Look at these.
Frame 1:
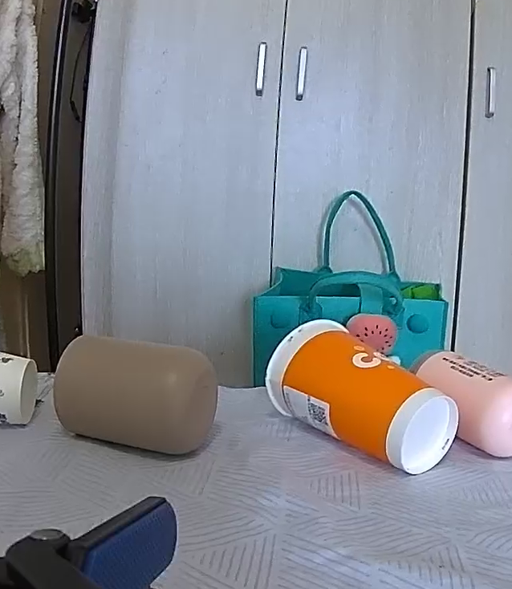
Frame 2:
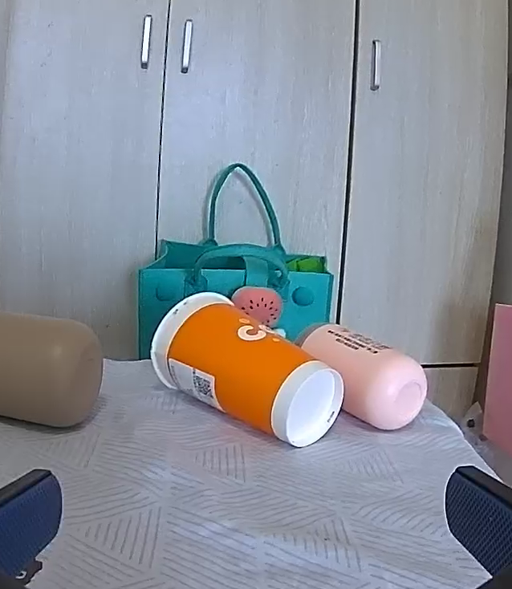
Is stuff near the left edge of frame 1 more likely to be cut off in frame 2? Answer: Yes.
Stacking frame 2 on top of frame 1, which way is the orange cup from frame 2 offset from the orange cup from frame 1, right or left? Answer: Left.
